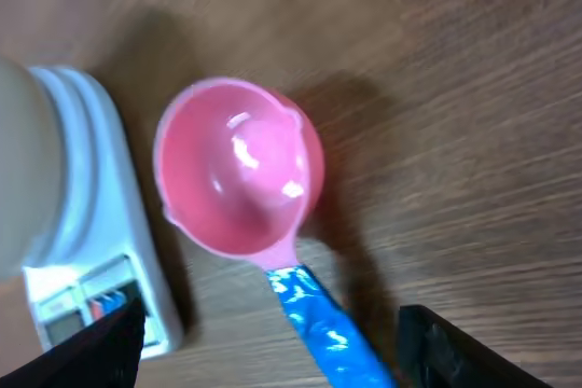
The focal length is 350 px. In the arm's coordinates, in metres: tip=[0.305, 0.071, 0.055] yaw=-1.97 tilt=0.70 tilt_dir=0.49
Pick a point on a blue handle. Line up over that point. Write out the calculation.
Blue handle: pixel (322, 332)
Where the gripper would land: (360, 274)
Offset right in the picture ≈ -0.007 m
Offset up in the picture ≈ -0.019 m
Picture right, in the arm's axes = (cos(yaw), sin(yaw)) = (cos(-1.97), sin(-1.97)) = (-0.389, -0.921)
Picture up, in the arm's axes = (-sin(yaw), cos(yaw)) = (0.921, -0.389)
Move = offset right × picture right + offset up × picture up = -0.007 × (-0.389, -0.921) + (-0.019) × (0.921, -0.389) = (-0.015, 0.014) m
New position = tip + move = (0.305, 0.071) + (-0.015, 0.014) = (0.290, 0.085) m
Length of the move = √((-0.015)² + 0.014²) = 0.021 m
Lined up to begin with (within 0.02 m)? 0.021 ≥ 0.02, so no
